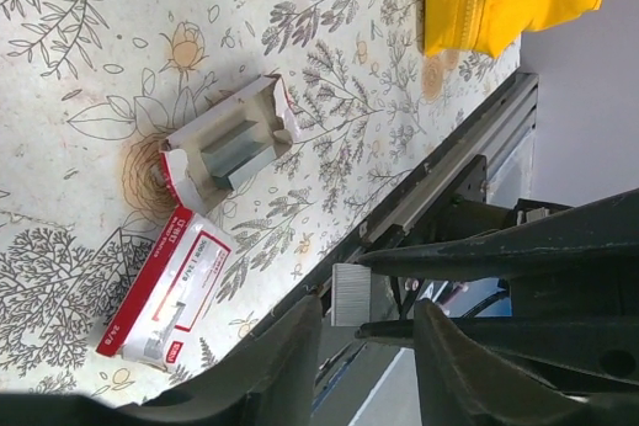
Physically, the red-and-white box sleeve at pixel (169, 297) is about 0.064 meters in length.
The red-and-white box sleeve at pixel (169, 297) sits 0.203 meters from the camera.
